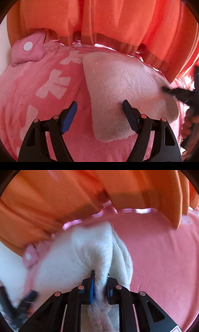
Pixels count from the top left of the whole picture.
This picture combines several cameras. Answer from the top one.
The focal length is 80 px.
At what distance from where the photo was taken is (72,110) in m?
0.094

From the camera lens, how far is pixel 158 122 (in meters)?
0.063

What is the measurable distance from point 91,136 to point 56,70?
224mm

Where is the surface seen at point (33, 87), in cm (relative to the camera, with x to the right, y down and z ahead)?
(-20.2, 1.6, 17.2)

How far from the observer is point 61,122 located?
66 millimetres

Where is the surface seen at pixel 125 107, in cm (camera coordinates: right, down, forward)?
(4.0, 3.8, 10.9)

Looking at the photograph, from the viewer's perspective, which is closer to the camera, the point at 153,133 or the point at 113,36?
the point at 153,133

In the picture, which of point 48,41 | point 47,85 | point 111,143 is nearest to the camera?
point 111,143

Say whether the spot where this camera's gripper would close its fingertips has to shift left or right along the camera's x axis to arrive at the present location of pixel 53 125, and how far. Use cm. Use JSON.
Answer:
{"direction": "left", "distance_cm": 4.7}

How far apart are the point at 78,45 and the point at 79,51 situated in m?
0.044

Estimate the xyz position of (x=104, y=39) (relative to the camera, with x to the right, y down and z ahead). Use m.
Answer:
(0.025, -0.212, 0.333)

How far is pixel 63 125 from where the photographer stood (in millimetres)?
64

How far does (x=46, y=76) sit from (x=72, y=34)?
8.82 inches

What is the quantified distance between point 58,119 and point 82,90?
5.25 inches

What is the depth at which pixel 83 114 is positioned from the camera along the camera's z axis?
16.2cm

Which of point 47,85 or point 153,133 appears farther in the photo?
point 47,85

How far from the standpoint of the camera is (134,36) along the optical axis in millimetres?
288

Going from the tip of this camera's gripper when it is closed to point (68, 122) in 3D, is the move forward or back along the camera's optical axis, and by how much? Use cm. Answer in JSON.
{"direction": "back", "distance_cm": 5.4}

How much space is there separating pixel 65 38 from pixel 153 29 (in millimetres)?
425

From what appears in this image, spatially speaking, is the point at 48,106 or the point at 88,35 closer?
the point at 48,106

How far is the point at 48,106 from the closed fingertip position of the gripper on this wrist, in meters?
0.129

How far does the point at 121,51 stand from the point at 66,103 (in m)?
0.353

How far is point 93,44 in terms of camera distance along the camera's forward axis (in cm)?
35.3

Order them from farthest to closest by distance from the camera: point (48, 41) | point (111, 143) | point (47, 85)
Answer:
1. point (48, 41)
2. point (47, 85)
3. point (111, 143)

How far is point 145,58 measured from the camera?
361 millimetres

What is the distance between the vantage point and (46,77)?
0.207 meters

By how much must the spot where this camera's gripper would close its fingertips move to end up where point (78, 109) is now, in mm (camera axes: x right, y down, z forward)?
(-47, 28, 37)
